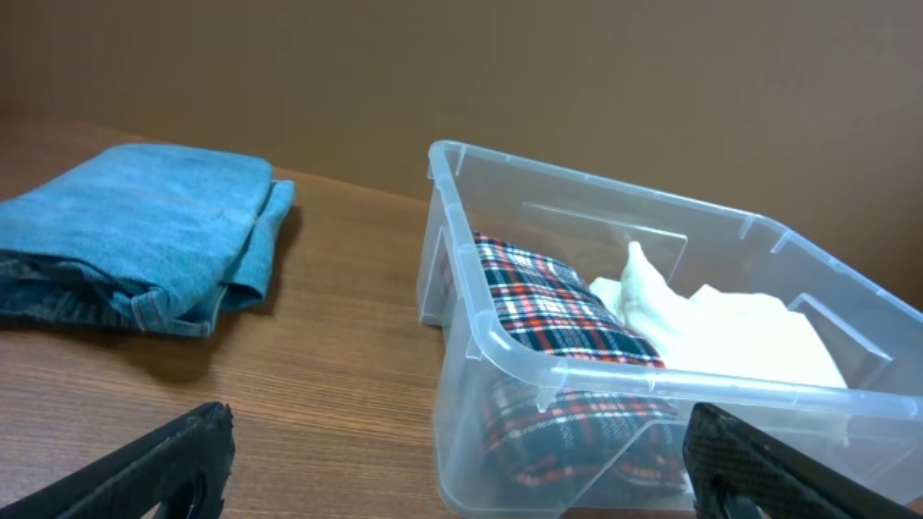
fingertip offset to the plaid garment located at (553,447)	Right: 44 mm, then down: 110 mm, then forward: 94 mm
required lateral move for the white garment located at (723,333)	Right
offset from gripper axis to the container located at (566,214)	Right: 96 mm, then down: 84 mm
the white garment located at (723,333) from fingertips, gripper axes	Right: 200 mm, then down: 136 mm, then forward: 228 mm
